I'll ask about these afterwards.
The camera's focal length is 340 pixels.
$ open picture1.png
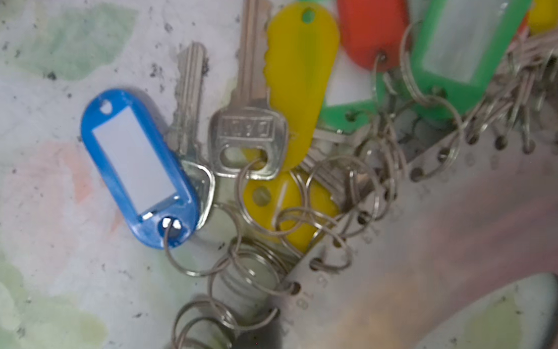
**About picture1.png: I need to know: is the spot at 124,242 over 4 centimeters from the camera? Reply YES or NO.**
YES

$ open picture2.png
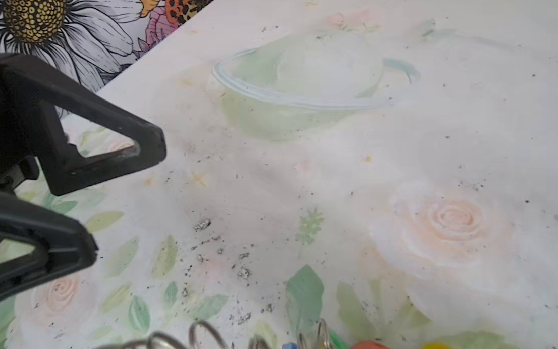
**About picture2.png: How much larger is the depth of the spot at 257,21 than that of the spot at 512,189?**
26.3 centimeters behind.

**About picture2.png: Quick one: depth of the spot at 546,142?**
I'd say 29.7 centimeters.

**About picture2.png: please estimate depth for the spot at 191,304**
About 28.0 centimeters from the camera.

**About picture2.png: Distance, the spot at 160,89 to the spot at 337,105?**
Roughly 27.3 centimeters in a straight line.

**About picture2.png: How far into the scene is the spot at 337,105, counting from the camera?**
Roughly 38.3 centimeters.

